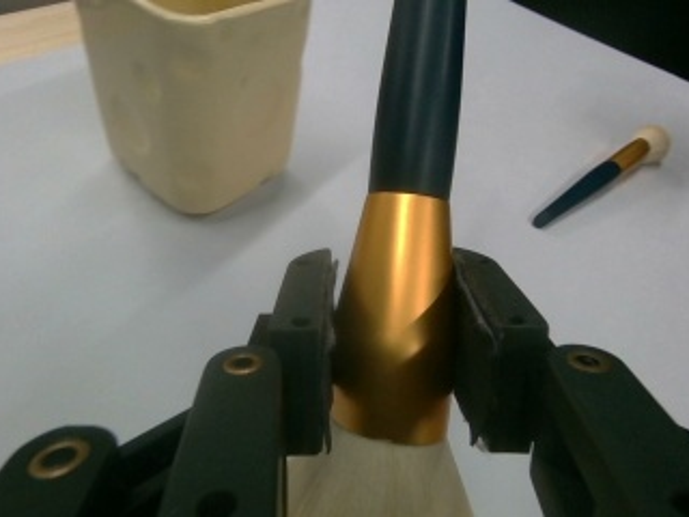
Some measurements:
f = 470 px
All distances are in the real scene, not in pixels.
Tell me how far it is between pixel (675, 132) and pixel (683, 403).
30.0 cm
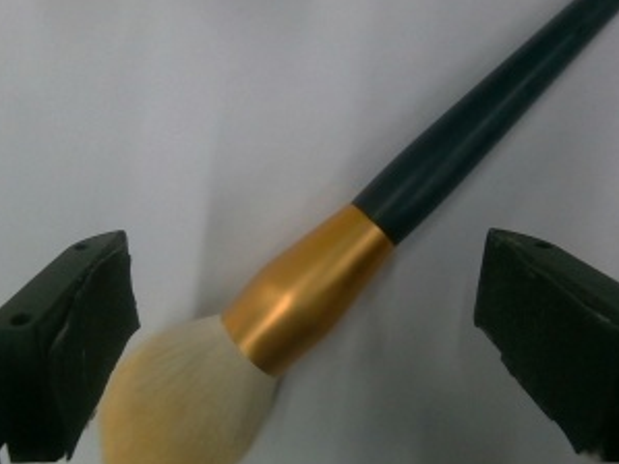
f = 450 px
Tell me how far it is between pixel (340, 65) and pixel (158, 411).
10.7 cm
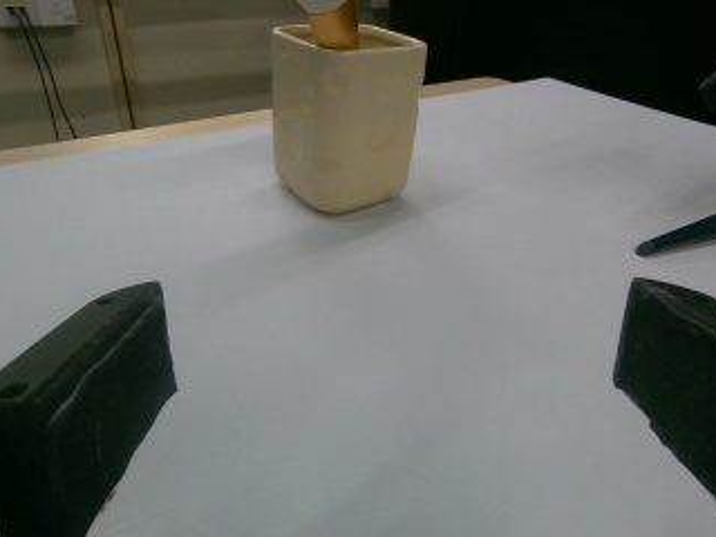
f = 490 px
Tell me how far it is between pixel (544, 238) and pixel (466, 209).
5.9 cm
